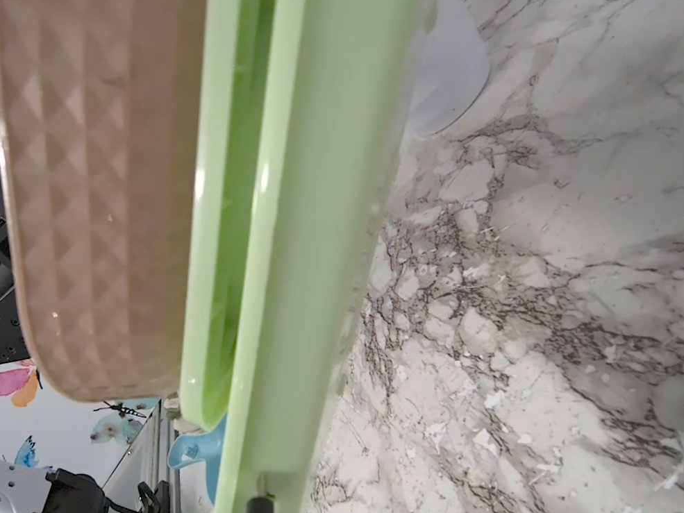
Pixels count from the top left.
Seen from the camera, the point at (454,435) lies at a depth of 0.30 m.
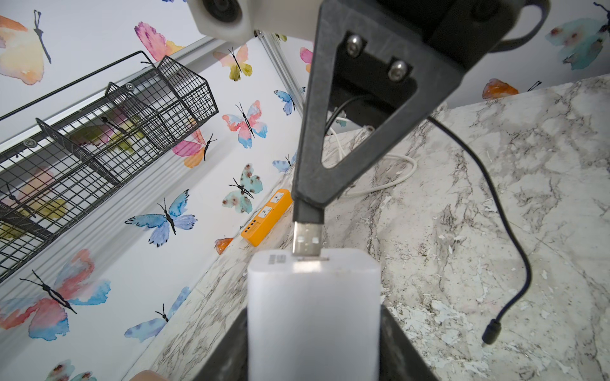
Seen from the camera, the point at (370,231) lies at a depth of 0.38 m.
